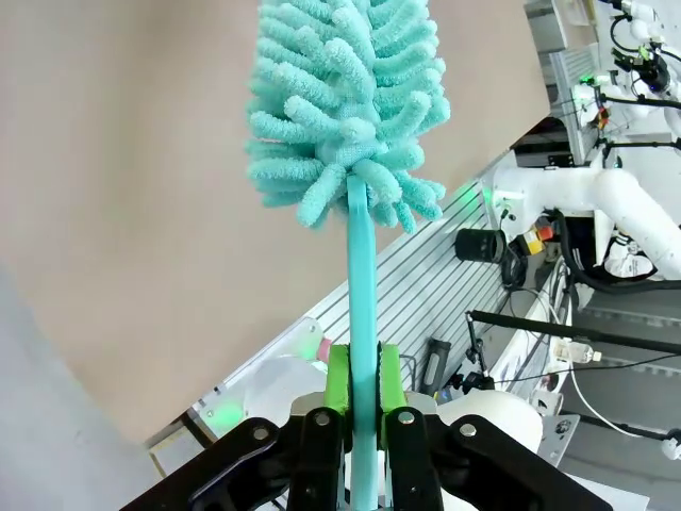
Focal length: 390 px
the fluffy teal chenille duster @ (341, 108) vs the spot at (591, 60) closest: the fluffy teal chenille duster @ (341, 108)
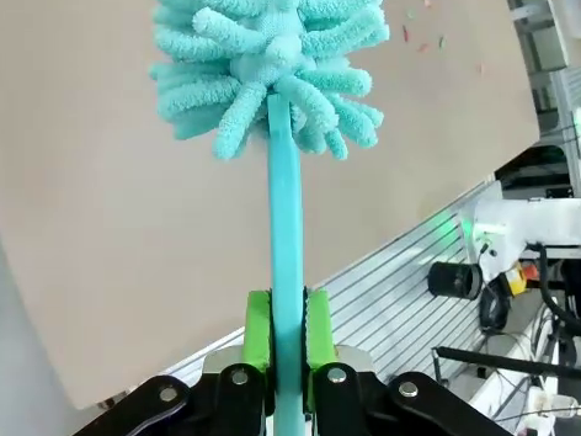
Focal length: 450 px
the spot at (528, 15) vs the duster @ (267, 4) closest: the duster @ (267, 4)
